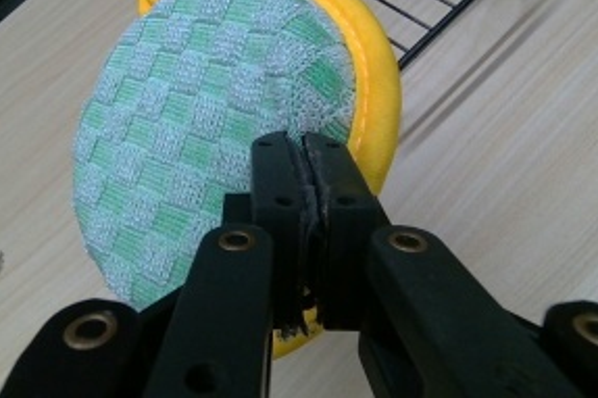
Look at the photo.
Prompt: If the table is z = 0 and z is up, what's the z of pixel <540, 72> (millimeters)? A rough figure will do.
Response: ~0 millimetres

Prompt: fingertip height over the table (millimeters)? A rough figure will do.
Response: ~134 millimetres

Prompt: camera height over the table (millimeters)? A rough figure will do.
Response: ~238 millimetres

